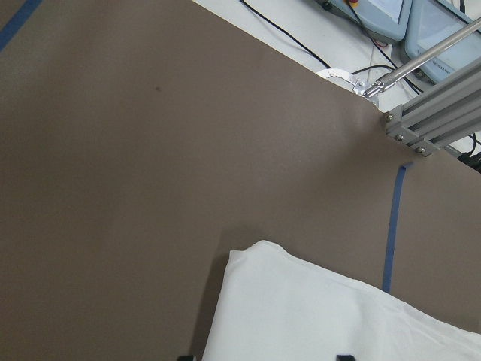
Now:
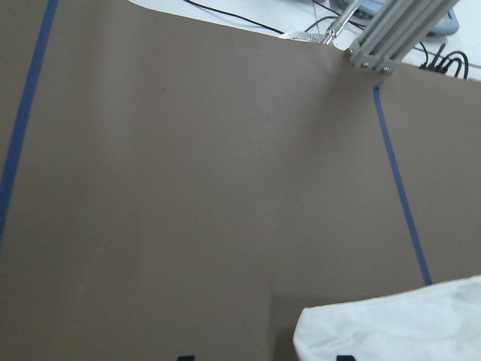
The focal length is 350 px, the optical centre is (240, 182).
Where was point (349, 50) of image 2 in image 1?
[388, 115]
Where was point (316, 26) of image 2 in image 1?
[368, 72]
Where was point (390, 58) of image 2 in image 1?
[430, 140]
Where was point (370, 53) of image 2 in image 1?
[409, 127]
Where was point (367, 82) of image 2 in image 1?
[395, 157]
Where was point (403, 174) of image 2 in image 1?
[396, 279]
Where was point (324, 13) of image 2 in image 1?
[381, 61]
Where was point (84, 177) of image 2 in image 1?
[16, 163]
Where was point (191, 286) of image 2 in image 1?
[86, 337]
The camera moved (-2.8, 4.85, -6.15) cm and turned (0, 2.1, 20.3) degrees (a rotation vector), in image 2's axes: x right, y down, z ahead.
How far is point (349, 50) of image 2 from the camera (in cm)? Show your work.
Match in image 1: (388, 115)
Lens distortion: small
Without the rotation = (388, 115) rotated by (0, -2.1, -20.3) degrees = (342, 72)
Disparity in y = 72 - 50 = 22 px
Pixels from centre = 72 - 182 = -110 px
Depth = (focal length × move down - pixels from centre × move ahead) / disparity = (350 × 4.85 - (-110) × (-6.15)) / 22 = (1697.5 - 676.5) / 22 = 1021 / 22 = 46.4 cm
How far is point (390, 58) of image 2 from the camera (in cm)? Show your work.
Match in image 1: (430, 140)
Lens distortion: small
Without the rotation = (430, 140) rotated by (0, -2.1, -20.3) degrees = (388, 81)
Disparity in y = 81 - 58 = 23 px
Pixels from centre = 81 - 182 = -101 px
Depth = (focal length × move down - pixels from centre × move ahead) / disparity = (350 × 4.85 - (-101) × (-6.15)) / 23 = (1697.5 - 621.15) / 23 = 1076.35 / 23 = 46.8 cm
